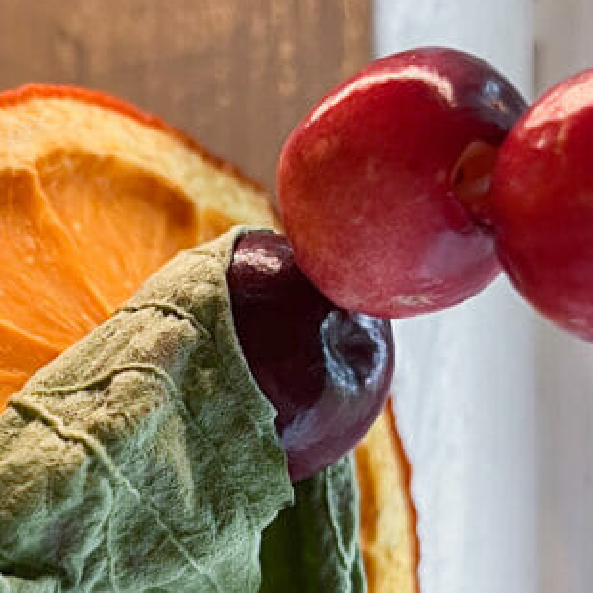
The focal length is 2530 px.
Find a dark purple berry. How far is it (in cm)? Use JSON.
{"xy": [308, 354], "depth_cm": 21.1}
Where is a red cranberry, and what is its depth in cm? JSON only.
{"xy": [400, 183], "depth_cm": 18.9}
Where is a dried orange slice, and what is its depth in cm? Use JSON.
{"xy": [23, 294], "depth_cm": 25.1}
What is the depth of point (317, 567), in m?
0.23
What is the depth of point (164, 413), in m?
0.21
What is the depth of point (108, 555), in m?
0.21
